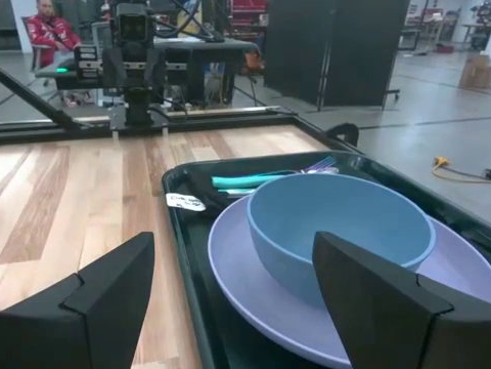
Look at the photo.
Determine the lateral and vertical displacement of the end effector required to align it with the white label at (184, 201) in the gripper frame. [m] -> You'd move 0.034 meters left and 0.113 meters down.
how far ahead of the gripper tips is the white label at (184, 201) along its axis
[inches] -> The white label at (184, 201) is 11.8 inches ahead.
